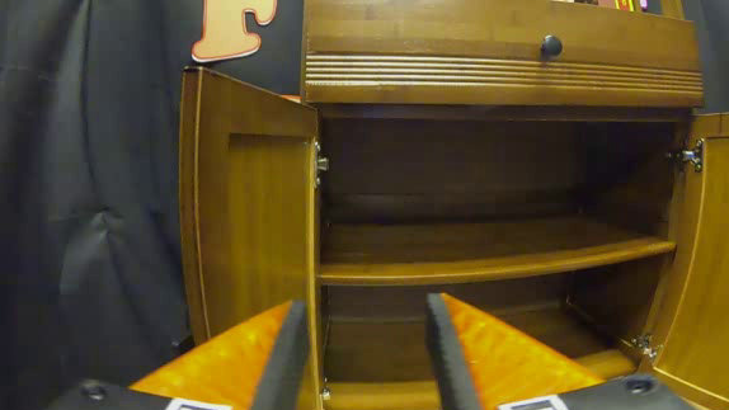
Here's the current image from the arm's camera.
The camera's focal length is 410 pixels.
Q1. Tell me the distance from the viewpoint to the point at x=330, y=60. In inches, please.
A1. It's roughly 16 inches from the lens.

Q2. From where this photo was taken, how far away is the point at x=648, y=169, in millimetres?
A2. It's 563 millimetres away.

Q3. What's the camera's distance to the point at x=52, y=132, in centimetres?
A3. Estimated at 73 centimetres.

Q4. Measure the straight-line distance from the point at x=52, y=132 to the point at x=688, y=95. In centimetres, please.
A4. About 123 centimetres apart.

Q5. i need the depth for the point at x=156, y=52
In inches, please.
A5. Around 35 inches.

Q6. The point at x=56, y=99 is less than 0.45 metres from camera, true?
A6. No.

